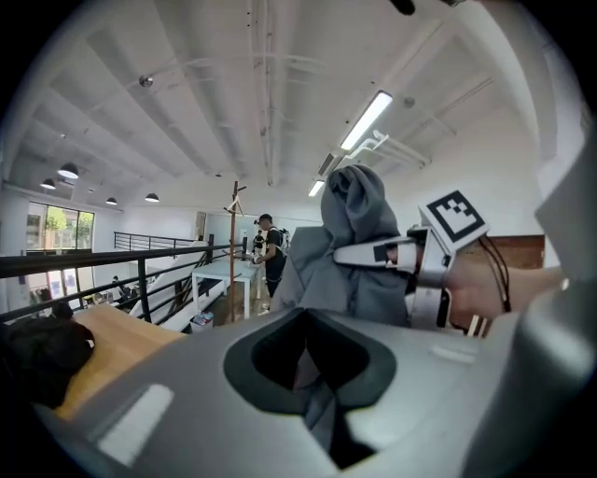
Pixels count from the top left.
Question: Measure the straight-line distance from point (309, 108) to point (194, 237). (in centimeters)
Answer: Looks like 592 centimeters.

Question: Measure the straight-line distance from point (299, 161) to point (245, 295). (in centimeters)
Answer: Looks like 348 centimeters.

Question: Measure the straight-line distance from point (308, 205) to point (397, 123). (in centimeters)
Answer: Looks like 399 centimeters.

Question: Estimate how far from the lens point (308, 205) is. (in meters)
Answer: Its depth is about 5.38 meters.

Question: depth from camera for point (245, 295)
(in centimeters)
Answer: Close to 162 centimeters.

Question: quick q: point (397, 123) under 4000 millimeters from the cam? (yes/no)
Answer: Yes

